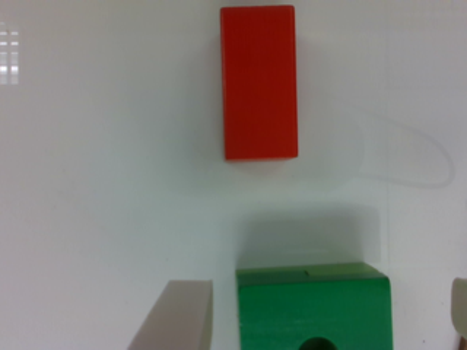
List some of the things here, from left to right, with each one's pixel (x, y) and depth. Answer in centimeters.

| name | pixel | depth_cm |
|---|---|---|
| red rectangular block | [259, 66] | 17.4 |
| green block | [342, 306] | 17.3 |

